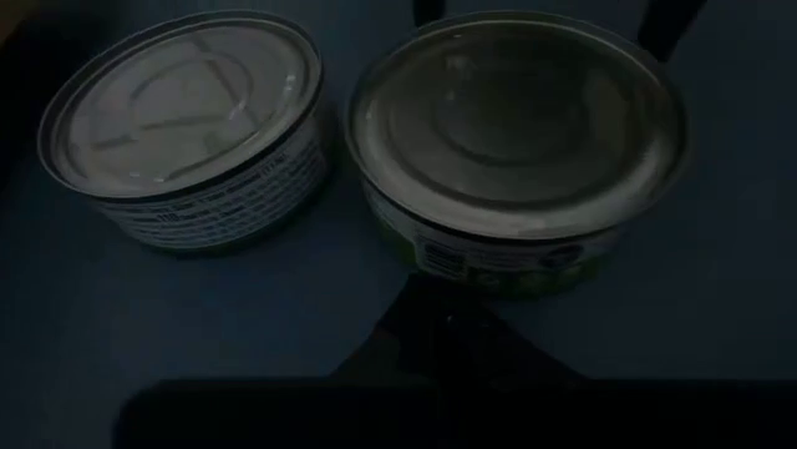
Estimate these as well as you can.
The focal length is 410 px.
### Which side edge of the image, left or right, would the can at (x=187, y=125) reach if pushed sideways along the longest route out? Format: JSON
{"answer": "right"}

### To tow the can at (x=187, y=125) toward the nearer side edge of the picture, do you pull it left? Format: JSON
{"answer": "yes"}

